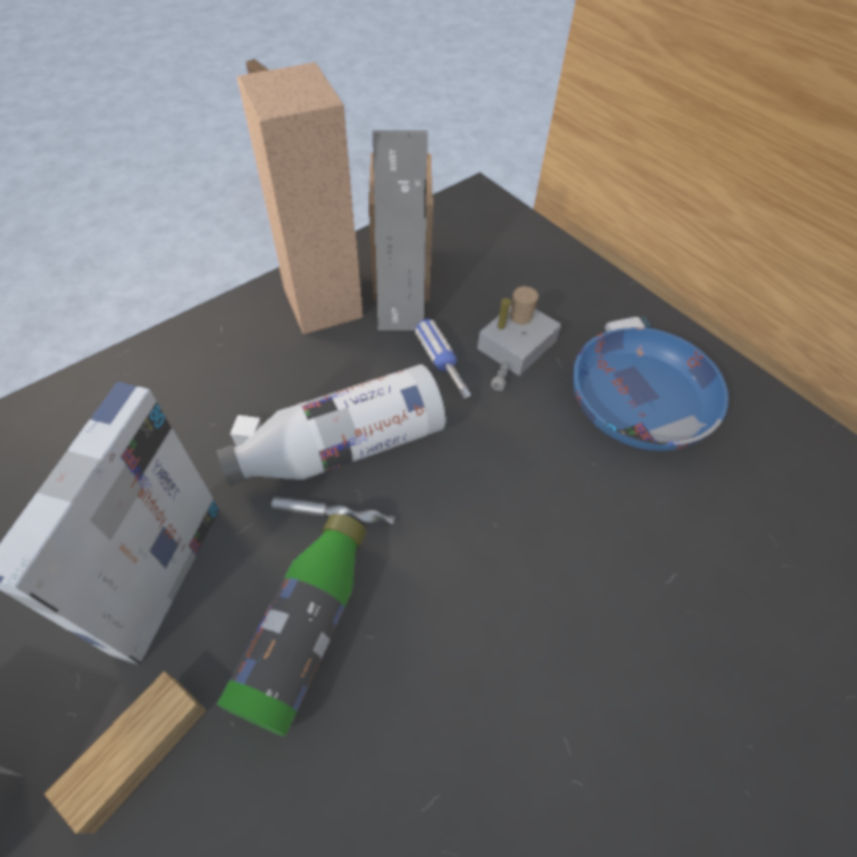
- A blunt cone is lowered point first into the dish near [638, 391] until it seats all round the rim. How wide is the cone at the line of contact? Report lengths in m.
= 0.128
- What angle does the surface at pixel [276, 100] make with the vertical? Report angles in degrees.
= 90
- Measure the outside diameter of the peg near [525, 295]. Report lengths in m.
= 0.022
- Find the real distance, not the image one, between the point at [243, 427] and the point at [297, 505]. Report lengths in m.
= 0.086
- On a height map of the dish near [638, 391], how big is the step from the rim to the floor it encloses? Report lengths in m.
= 0.022
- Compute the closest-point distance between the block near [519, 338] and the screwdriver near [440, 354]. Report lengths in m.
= 0.029
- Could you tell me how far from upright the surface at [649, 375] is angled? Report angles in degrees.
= 90
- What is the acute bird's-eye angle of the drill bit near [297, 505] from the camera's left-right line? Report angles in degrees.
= 8
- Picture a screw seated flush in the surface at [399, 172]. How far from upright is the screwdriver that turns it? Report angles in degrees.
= 73
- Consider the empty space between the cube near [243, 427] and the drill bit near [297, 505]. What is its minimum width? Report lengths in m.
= 0.055
